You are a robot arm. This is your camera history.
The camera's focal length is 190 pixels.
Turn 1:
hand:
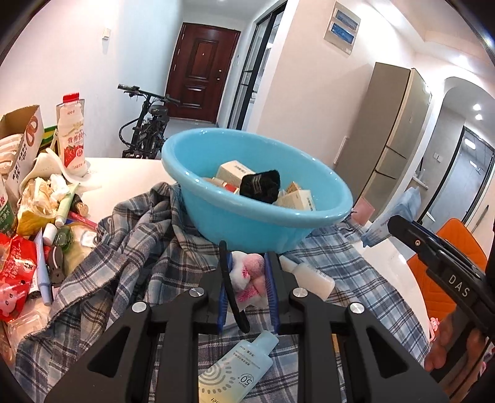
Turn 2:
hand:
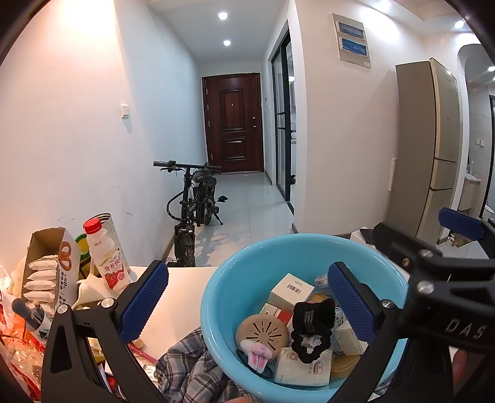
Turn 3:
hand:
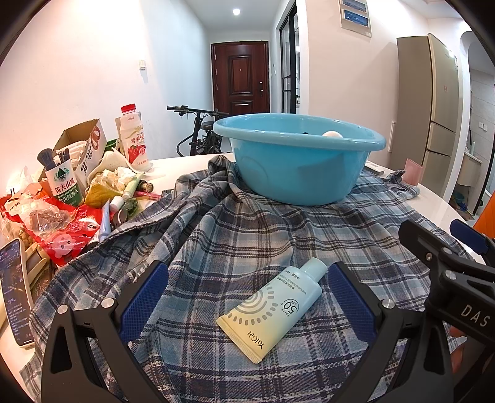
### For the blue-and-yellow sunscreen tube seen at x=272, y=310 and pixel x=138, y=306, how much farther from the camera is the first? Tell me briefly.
Something like 7 cm.

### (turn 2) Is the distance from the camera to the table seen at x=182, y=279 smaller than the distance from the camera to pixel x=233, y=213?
Yep.

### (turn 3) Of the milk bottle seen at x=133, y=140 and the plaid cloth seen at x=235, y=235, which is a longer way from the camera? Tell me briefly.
The milk bottle sits farther back.

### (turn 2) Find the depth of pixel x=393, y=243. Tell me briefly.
It's 8 cm away.

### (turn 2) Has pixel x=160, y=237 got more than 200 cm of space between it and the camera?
Nope.

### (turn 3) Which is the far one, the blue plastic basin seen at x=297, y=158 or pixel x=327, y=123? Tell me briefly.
I'd go with pixel x=327, y=123.

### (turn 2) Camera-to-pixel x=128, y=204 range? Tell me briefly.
I'd say 106 cm.

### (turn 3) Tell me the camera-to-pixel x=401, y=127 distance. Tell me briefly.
Roughly 122 cm.

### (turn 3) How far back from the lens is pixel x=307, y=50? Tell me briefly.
Depth: 107 cm.

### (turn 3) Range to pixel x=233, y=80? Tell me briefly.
Roughly 326 cm.

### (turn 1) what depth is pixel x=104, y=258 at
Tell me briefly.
16 cm.

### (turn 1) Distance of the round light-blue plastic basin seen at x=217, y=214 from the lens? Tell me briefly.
It's about 21 cm away.

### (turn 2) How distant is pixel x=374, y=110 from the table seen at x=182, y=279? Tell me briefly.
roughly 173 cm

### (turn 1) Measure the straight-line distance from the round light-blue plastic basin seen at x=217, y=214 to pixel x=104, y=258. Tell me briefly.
Best guess: 14 cm.

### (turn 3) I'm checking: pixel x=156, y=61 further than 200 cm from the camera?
Nope.

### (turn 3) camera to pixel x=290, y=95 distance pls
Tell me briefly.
About 218 cm from the camera.

